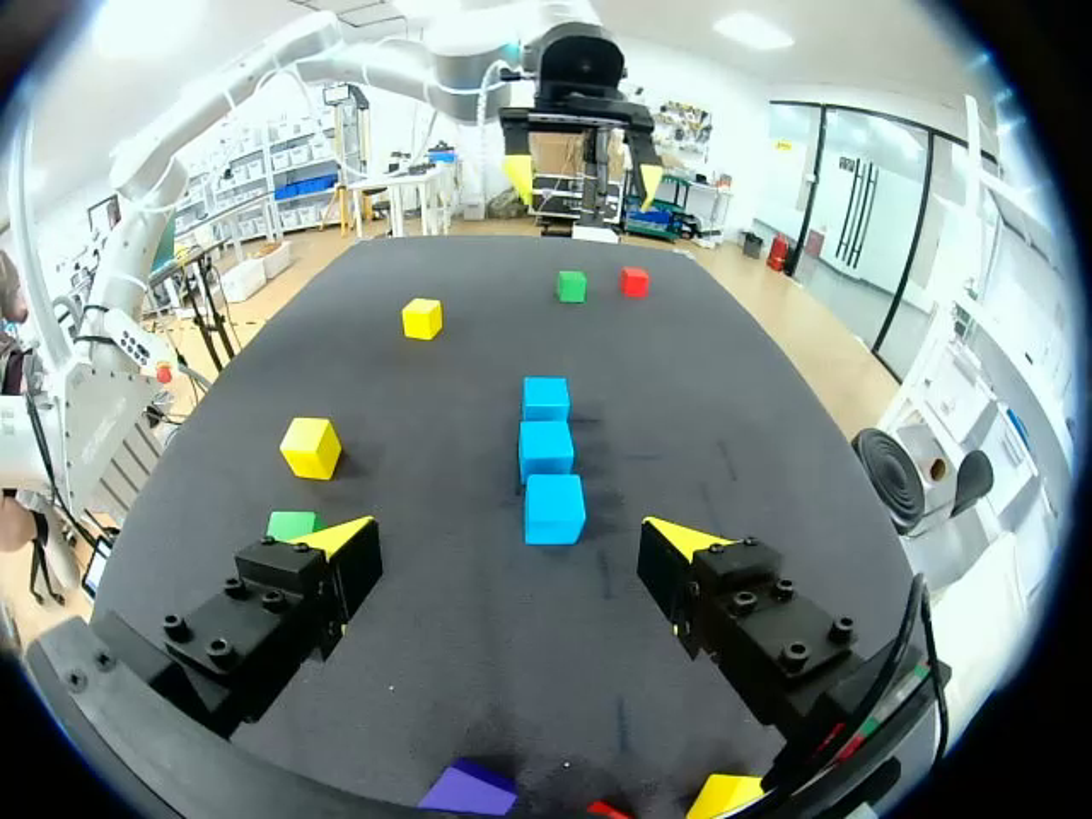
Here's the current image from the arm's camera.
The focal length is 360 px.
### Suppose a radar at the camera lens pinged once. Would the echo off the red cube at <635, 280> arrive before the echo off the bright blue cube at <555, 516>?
No.

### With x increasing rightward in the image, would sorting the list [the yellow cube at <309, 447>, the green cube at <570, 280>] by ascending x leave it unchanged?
Yes.

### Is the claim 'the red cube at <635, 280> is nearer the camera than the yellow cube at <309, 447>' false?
Yes.

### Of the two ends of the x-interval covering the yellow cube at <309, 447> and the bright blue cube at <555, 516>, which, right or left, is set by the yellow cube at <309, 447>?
Left.

